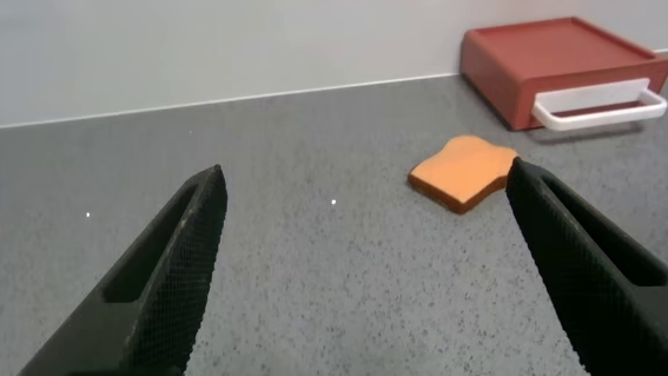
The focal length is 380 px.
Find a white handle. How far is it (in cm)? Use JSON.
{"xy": [629, 91], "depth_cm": 49.5}
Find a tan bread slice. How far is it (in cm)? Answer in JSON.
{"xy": [461, 175], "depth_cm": 43.3}
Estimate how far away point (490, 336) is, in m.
0.306
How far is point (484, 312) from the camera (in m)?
0.322
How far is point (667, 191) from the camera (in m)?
0.410
